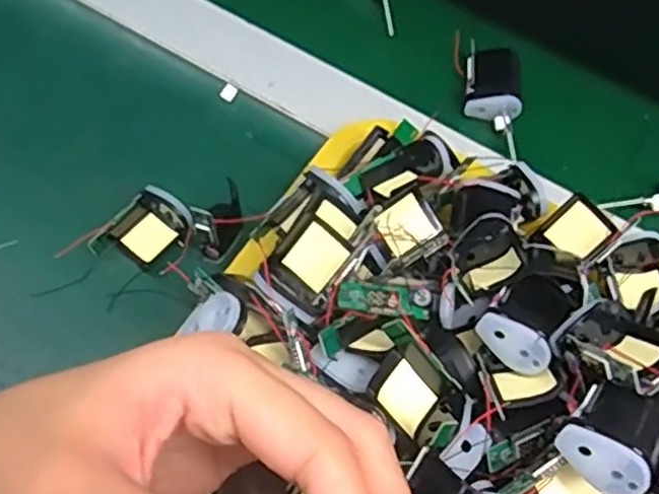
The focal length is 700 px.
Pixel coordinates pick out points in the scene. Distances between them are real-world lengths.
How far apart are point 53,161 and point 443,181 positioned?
24.3 centimetres

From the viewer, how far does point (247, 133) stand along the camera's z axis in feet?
1.516

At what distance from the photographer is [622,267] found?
0.379m

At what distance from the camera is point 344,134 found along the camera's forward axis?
42.5 centimetres

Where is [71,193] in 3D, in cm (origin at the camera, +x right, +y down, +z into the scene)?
(-15.8, -3.1, 44.3)

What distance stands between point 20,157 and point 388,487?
1.247ft

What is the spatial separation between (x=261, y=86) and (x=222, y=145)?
48 mm

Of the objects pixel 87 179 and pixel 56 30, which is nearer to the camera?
pixel 87 179

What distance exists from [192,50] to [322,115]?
0.335 feet

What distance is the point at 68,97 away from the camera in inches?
18.69

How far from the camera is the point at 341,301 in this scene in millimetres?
325

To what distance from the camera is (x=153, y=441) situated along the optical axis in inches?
6.18

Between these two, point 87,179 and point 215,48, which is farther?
point 215,48

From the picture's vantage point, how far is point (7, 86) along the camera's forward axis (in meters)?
0.479

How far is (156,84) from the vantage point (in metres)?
0.480

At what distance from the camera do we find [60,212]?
43.6cm

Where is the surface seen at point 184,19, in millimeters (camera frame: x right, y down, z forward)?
(-100, -154, 513)

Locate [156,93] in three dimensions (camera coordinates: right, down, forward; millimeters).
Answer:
(-112, -97, 477)
